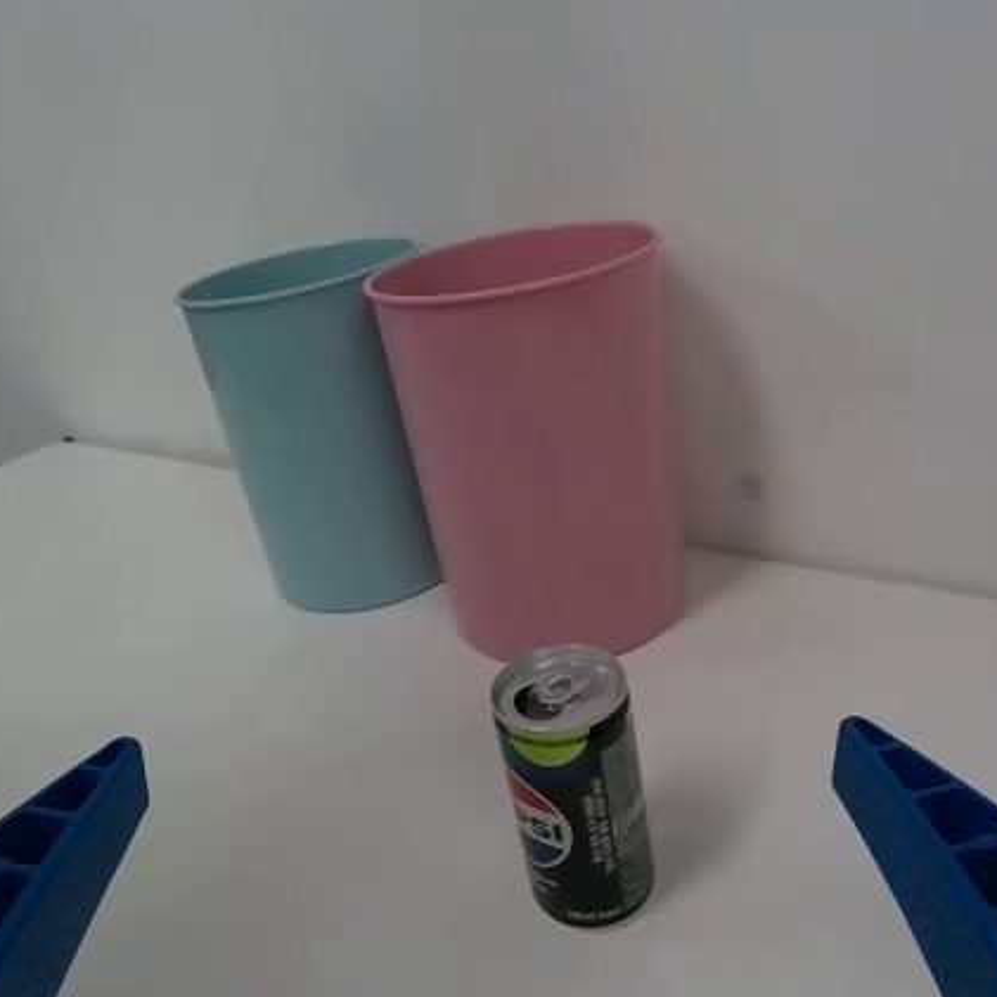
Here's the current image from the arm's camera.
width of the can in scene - 0.05 m
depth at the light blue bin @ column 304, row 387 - 0.56 m
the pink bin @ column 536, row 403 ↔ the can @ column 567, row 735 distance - 0.19 m
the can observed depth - 0.33 m
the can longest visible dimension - 0.11 m
